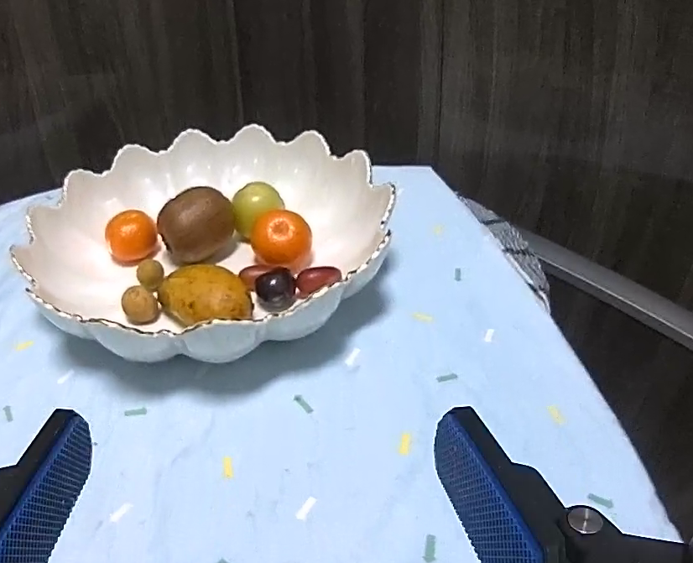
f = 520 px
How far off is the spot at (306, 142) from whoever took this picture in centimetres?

46.0

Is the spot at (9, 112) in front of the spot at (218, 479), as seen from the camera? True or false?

false

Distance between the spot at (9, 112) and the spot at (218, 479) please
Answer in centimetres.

56.2

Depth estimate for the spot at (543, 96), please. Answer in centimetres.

46.0

